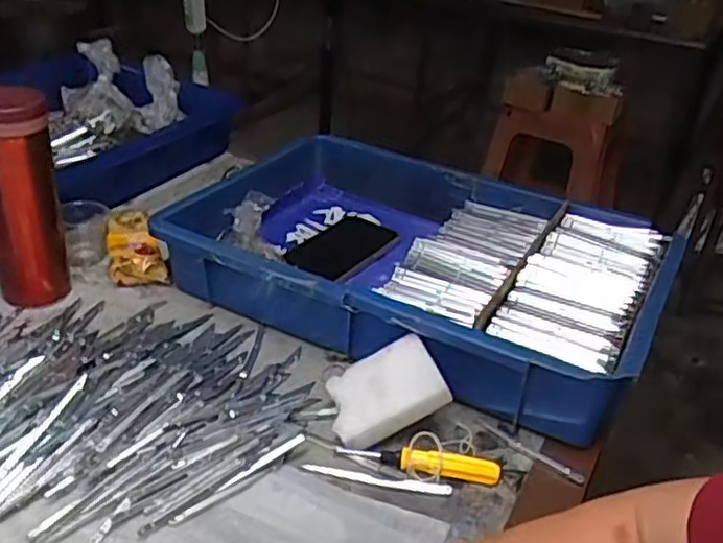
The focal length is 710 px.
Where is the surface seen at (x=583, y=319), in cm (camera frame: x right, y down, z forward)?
(17.3, 3.7, 55.3)

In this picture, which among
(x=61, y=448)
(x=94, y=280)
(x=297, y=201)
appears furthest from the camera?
(x=297, y=201)

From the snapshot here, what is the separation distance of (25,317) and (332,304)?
264 mm

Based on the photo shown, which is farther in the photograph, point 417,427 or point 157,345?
point 157,345

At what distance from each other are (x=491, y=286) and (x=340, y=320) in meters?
0.14

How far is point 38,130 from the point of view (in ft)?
1.83

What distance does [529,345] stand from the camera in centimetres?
52.8

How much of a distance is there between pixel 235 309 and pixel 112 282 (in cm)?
12.3

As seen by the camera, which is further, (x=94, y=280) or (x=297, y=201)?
(x=297, y=201)

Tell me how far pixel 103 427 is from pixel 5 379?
0.09m

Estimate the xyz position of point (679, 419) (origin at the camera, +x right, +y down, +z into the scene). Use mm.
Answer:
(668, 310, 1487)

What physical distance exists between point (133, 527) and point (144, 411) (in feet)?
0.28

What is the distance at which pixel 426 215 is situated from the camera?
802mm

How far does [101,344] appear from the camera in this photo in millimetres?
560

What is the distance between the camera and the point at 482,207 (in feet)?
2.38

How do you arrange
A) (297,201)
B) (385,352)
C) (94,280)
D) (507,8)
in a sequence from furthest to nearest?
(507,8) → (297,201) → (94,280) → (385,352)

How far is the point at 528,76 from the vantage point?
1576mm

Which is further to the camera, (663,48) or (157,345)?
(663,48)

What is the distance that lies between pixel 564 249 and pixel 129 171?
49.1 centimetres

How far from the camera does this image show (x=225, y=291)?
2.059ft

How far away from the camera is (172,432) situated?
0.48 metres

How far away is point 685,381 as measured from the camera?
1524mm

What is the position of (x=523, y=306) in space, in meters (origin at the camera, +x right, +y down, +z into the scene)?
(0.129, 0.028, 0.563)
